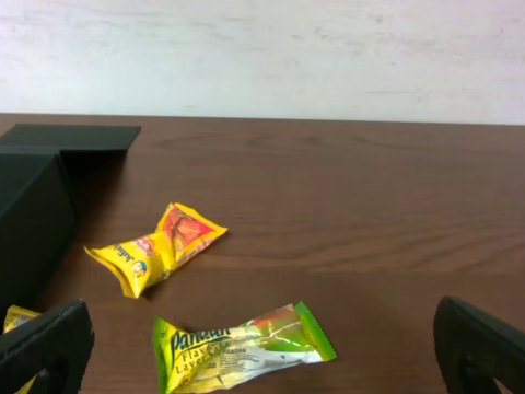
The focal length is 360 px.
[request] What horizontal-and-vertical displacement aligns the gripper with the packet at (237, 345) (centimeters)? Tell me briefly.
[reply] You'd go 1.4 centimetres to the left and 12.4 centimetres down.
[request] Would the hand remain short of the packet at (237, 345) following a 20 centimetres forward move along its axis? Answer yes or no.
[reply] no
